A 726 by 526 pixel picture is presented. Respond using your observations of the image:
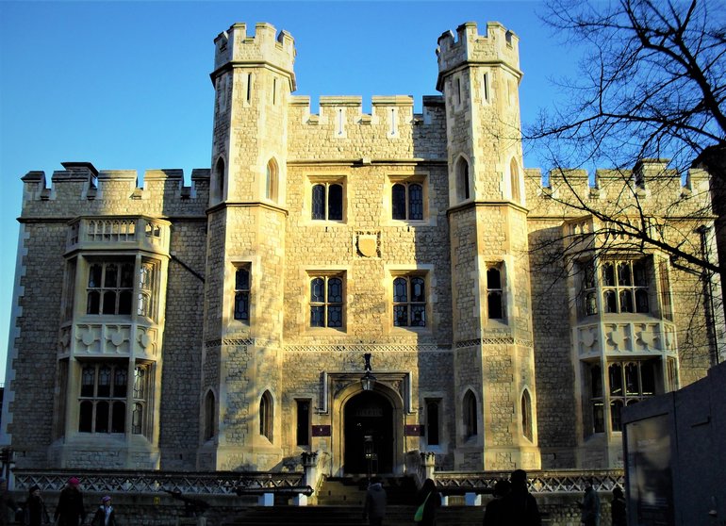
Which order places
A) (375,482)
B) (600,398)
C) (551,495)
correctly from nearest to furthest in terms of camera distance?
(375,482)
(551,495)
(600,398)

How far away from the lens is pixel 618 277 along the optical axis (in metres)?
21.5

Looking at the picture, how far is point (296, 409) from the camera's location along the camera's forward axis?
68.7 ft

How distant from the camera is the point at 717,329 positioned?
69.3 ft

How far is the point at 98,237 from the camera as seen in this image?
21688mm

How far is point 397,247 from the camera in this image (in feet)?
72.0

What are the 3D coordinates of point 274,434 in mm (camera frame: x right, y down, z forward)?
(-2141, 4157, 20312)

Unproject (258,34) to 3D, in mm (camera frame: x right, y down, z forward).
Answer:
(-2825, -6199, 22672)

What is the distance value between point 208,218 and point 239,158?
69.7 inches

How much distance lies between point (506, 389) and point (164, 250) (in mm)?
9485

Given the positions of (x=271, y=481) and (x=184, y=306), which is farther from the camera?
(x=184, y=306)

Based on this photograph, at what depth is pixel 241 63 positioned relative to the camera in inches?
881

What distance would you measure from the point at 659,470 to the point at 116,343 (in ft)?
47.2

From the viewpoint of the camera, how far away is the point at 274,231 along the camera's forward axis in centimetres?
2155

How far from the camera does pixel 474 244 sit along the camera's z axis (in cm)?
2100

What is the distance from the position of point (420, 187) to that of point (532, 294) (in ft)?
13.7

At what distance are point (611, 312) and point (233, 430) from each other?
991cm

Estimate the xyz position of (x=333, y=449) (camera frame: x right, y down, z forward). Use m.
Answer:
(-0.73, 4.60, 20.67)

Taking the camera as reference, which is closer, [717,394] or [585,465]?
[717,394]

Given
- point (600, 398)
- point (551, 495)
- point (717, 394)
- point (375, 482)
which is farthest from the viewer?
point (600, 398)

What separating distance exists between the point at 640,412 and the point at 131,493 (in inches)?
442

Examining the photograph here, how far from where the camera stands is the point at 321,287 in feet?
72.1

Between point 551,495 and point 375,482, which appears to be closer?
point 375,482
